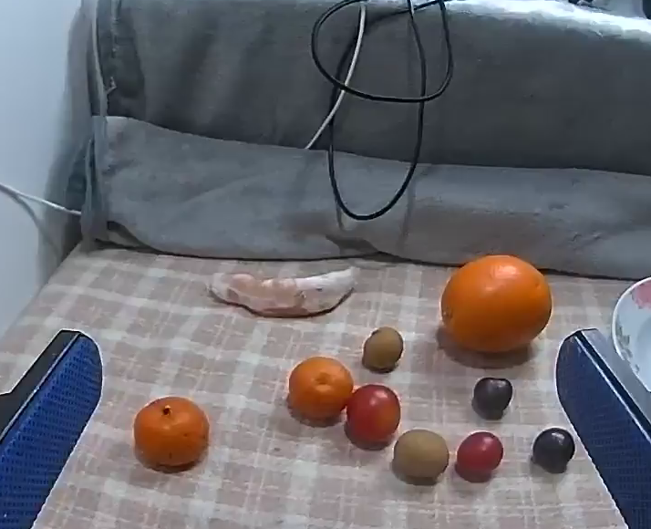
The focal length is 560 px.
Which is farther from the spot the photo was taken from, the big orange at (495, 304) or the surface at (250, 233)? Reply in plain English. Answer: Of the two, the big orange at (495, 304) and the surface at (250, 233), the farther is the surface at (250, 233).
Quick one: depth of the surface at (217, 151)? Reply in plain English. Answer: The surface at (217, 151) sits 45.4 cm from the camera.
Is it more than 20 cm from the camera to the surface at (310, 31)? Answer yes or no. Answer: yes
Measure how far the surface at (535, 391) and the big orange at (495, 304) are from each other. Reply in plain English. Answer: The actual distance between the surface at (535, 391) and the big orange at (495, 304) is close to 6.8 cm.
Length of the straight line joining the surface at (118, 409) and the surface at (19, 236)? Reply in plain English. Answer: The surface at (19, 236) lies at a distance from the surface at (118, 409) of about 16.9 cm.
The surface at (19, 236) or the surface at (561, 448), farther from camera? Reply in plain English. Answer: Of the surface at (19, 236) and the surface at (561, 448), the one farther from the camera is the surface at (19, 236).
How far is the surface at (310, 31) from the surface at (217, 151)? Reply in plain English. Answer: The distance from the surface at (310, 31) to the surface at (217, 151) is 12.6 cm.
